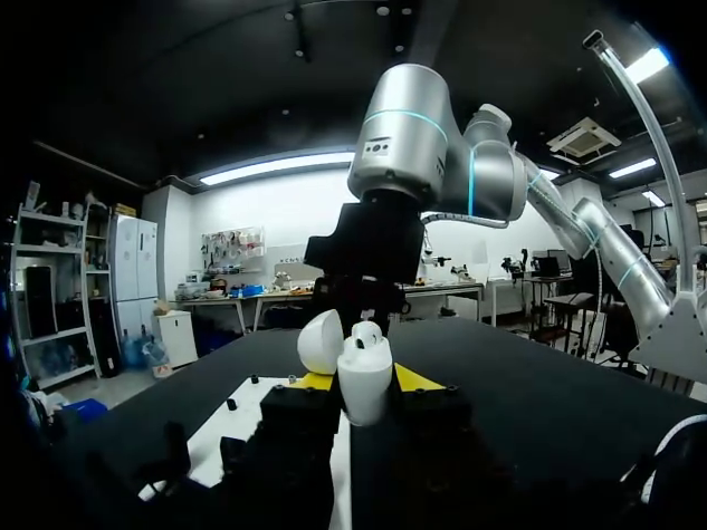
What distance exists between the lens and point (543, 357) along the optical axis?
27.1cm

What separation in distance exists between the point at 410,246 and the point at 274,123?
349.1 cm

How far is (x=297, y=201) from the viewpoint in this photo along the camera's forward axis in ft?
10.605

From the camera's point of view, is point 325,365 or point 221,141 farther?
point 221,141

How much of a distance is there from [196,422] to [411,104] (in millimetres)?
421

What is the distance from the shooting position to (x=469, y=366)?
31.5cm

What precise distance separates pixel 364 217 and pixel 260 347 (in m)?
0.452

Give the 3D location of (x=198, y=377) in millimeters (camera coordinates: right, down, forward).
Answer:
(-272, 188, 307)

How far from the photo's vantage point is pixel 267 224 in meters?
3.215

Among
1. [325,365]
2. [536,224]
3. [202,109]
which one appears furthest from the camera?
[536,224]

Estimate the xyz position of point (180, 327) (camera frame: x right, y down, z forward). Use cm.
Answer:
(-199.2, 67.1, 208.6)

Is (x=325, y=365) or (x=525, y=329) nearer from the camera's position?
(x=325, y=365)

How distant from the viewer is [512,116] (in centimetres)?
255.7

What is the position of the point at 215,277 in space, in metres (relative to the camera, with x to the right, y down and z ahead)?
(-2.130, 0.160, 3.170)

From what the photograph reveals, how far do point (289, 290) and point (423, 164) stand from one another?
282.8cm

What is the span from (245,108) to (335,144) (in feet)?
4.731

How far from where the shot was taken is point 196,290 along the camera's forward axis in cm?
273.6

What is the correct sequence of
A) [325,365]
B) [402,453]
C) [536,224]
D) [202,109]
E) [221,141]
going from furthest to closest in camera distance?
[536,224] → [221,141] → [202,109] → [402,453] → [325,365]

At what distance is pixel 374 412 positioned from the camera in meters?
0.096

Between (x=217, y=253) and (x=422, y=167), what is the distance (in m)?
3.718

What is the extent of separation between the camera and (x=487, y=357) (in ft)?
1.094

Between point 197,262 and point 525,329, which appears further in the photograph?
point 197,262

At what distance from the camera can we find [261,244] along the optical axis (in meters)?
3.147
